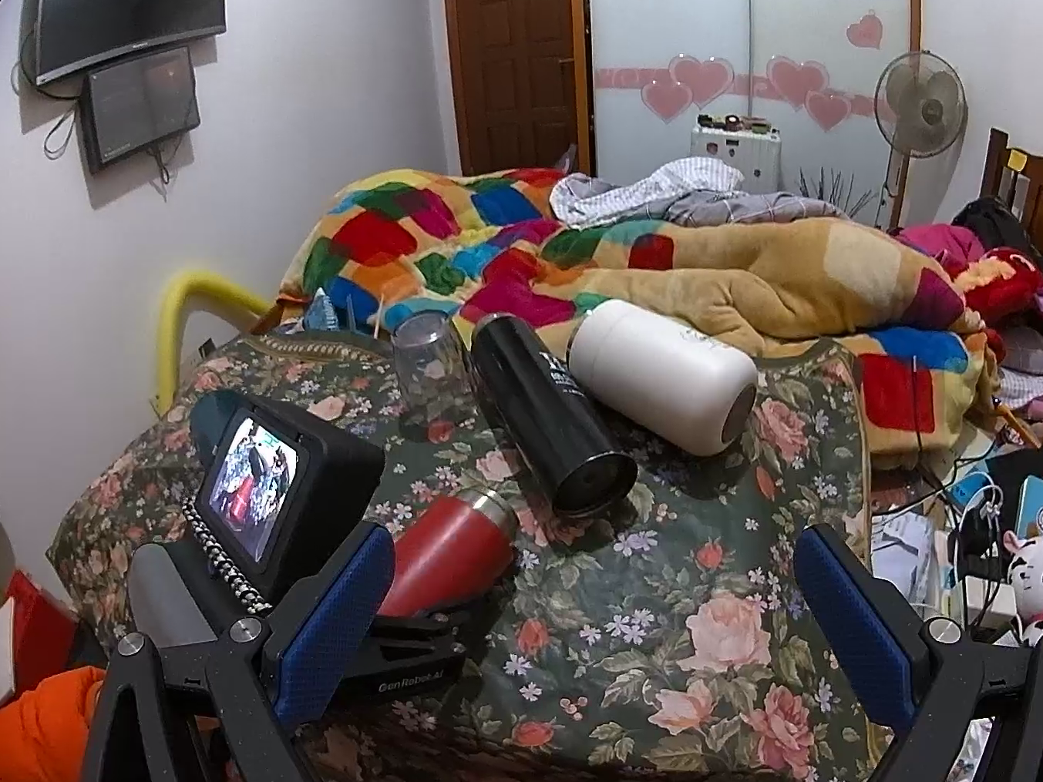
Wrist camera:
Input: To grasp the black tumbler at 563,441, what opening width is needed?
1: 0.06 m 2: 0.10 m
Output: 1
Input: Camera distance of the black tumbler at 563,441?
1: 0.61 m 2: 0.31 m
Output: 2
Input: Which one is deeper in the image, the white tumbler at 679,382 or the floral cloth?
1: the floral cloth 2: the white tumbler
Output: 2
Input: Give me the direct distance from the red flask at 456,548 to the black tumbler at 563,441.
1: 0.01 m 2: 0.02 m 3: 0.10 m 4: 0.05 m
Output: 3
